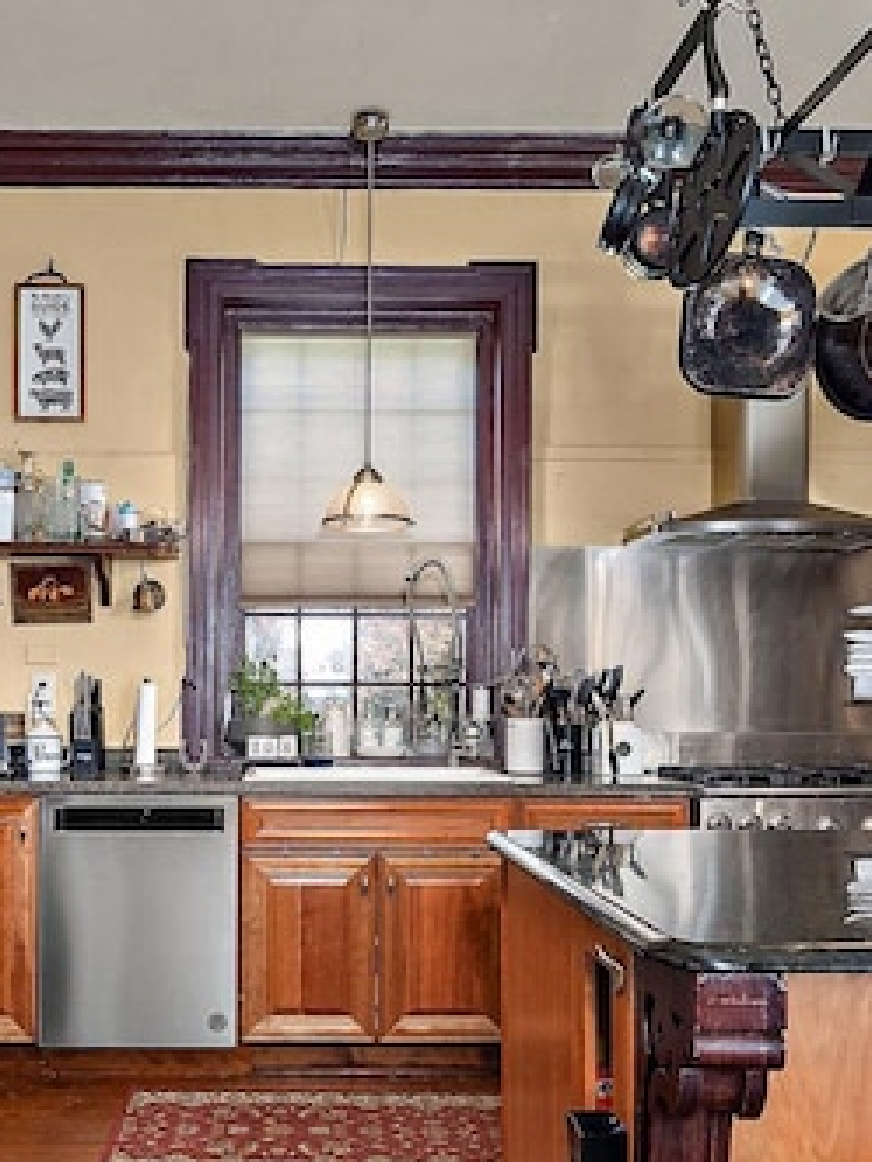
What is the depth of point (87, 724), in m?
4.414
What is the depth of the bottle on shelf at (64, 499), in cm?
444.1
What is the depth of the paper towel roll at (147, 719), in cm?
437.7
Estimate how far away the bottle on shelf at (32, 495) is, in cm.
449.2
